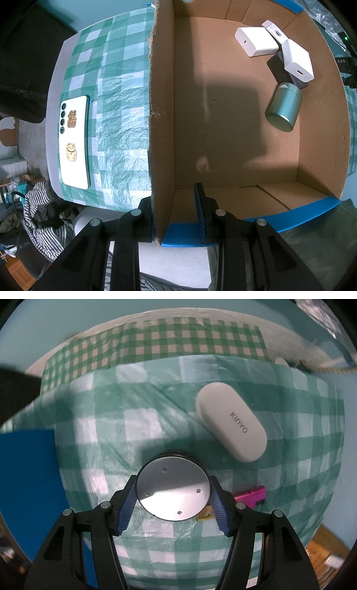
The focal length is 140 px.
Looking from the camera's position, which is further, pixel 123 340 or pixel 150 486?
pixel 123 340

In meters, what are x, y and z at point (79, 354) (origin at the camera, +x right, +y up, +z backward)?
(-0.440, 0.419, -0.436)

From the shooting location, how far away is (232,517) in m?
0.06

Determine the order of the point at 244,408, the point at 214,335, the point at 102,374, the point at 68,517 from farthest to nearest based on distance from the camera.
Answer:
the point at 214,335 > the point at 102,374 > the point at 244,408 > the point at 68,517

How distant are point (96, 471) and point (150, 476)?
0.253 feet

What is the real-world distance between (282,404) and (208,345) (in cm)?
44.9

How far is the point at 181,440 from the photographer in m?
0.12

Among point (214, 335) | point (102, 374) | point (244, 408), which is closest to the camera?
point (244, 408)

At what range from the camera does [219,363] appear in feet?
0.37

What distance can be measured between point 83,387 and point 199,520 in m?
0.19

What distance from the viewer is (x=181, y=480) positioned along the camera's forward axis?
0.10 metres

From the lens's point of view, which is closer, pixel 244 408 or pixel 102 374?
pixel 244 408

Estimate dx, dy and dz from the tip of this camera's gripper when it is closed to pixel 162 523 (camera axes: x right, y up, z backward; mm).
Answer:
(-12, -53, -7)

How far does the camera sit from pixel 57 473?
0.431 ft

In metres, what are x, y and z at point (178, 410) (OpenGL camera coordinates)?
(0.005, 0.030, -0.121)

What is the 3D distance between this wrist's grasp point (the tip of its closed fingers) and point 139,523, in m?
0.07

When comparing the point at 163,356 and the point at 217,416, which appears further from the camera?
the point at 163,356

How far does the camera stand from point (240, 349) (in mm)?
403

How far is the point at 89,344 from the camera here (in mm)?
421

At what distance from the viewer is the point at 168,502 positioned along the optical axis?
0.10m

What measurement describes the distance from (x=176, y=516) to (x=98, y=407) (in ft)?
0.42

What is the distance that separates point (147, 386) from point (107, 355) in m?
0.50

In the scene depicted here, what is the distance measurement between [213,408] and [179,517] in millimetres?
89

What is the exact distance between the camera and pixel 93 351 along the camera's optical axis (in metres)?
0.43

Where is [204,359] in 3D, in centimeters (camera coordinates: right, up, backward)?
(3.1, 8.1, -11.3)

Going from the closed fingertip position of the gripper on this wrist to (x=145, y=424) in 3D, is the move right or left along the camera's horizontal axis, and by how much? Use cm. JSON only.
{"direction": "left", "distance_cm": 2.7}

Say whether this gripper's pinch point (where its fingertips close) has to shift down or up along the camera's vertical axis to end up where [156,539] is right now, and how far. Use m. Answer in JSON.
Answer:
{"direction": "down", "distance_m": 0.082}
